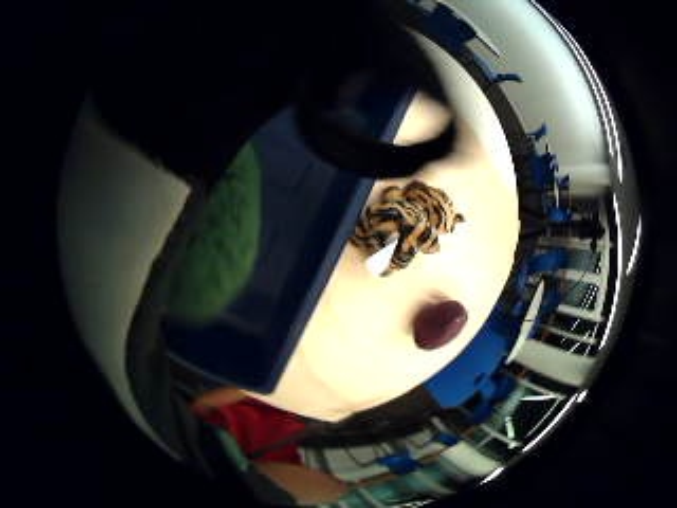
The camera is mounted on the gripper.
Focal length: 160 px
Input: am i right that the surface at (386, 310) is further from camera than the surface at (464, 291)
True or false?
Output: False.
Input: Is the surface at (403, 369) nearer than 50 cm to the camera or not? True or false?
Output: True.
Input: Please report the distance between the lens and the surface at (377, 295). Answer in a sentence.
Output: The picture puts the surface at (377, 295) at a depth of 25.4 cm.
Input: Depth to the surface at (367, 369), please. Answer in a sentence.
Output: From the viewpoint of this photo, the surface at (367, 369) is 27.3 cm away.
Input: Compute the depth of the surface at (394, 299) in camera coordinates. Answer in a sentence.
Output: The depth of the surface at (394, 299) is 26.7 cm.
Input: Depth estimate for the surface at (388, 305), please. Answer in a sentence.
Output: The range from the camera to the surface at (388, 305) is 26.5 cm.
Input: What's the length of the vector from the surface at (386, 310) to the surface at (403, 369)? Answer in a sentence.
Output: Going straight from the surface at (386, 310) to the surface at (403, 369) covers 20.1 cm.
